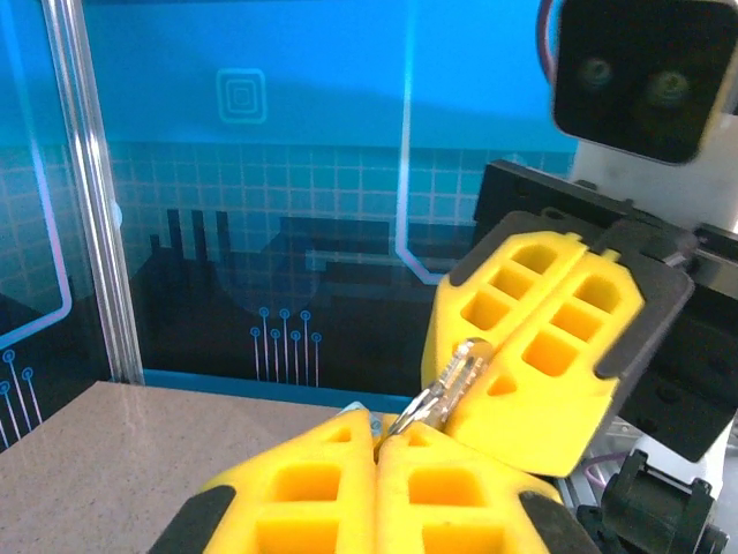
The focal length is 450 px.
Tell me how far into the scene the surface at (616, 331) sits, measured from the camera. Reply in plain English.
The surface at (616, 331) has a depth from the camera of 10.4 cm.
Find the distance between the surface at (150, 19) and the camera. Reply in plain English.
The photo places the surface at (150, 19) at a depth of 63.6 cm.
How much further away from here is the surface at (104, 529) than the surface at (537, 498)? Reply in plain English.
From the camera, the surface at (104, 529) is more distant than the surface at (537, 498) by 43.7 cm.
